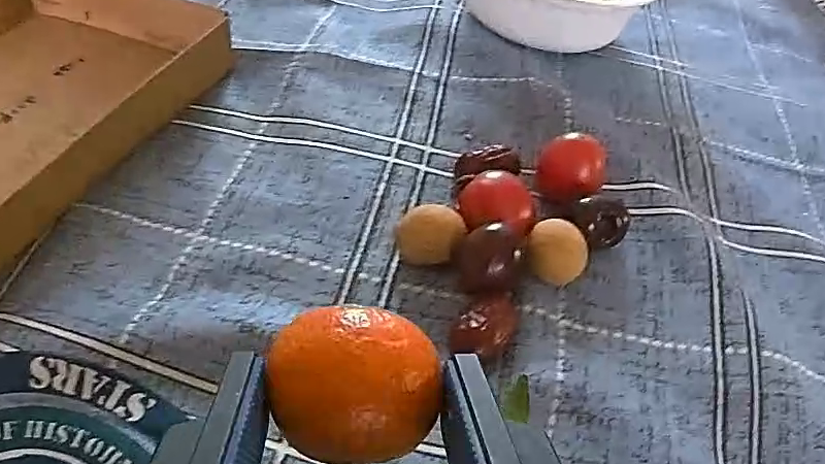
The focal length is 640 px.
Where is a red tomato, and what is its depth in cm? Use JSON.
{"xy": [570, 170], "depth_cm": 26.9}
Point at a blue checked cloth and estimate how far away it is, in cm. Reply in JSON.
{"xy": [817, 333], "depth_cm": 22.6}
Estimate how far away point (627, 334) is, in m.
0.234
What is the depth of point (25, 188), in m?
0.240
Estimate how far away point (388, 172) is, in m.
0.297
